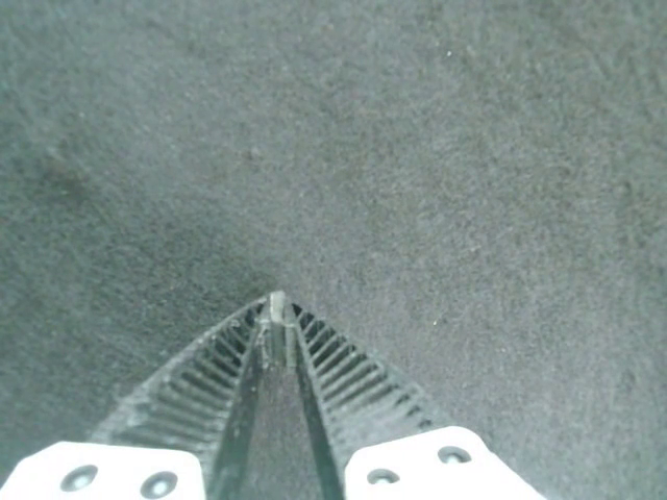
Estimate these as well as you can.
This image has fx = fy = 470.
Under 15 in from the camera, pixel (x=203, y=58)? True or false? true
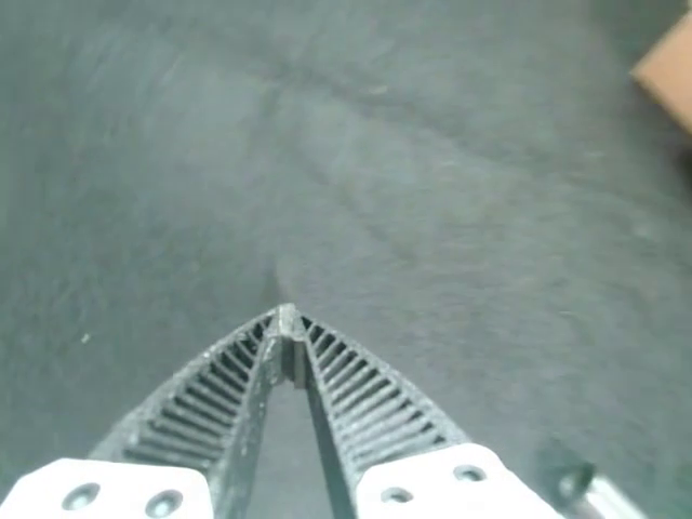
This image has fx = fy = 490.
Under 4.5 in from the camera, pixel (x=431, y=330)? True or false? false
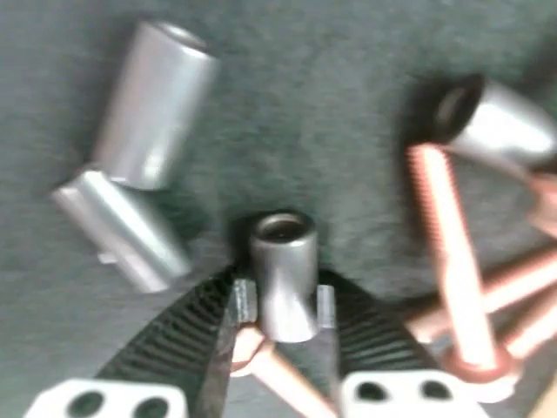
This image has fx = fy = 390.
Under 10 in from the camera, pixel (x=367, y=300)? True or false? true
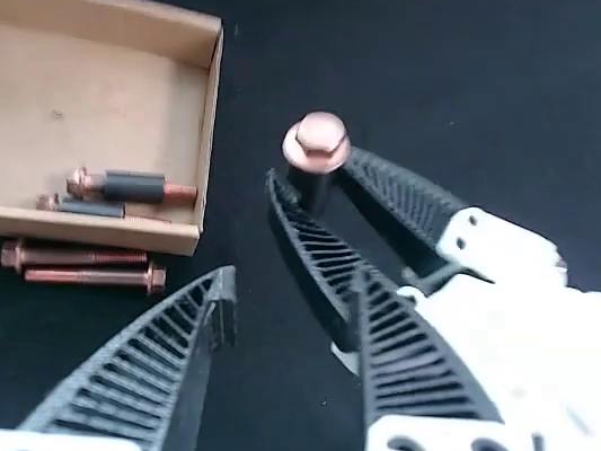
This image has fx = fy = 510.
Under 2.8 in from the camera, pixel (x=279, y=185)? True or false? false
